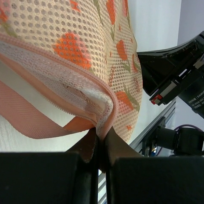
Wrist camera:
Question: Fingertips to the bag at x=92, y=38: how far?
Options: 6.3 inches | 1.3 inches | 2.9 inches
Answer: 2.9 inches

